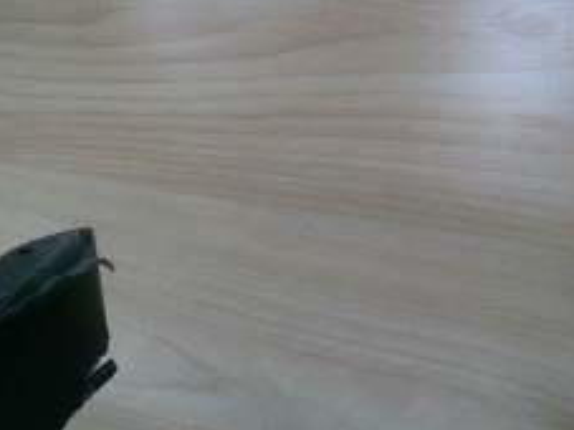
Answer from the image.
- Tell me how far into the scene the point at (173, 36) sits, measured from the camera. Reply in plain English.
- The point at (173, 36) sits 20.4 cm from the camera.
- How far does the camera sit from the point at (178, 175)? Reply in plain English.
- Seen from the camera, the point at (178, 175) lies at a depth of 15.9 cm.
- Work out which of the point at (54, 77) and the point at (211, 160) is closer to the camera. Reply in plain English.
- The point at (54, 77) and the point at (211, 160) differ in depth, and the closer of them is the point at (211, 160).
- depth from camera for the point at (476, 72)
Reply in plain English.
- Looking through the camera, the point at (476, 72) is about 17.1 cm away.
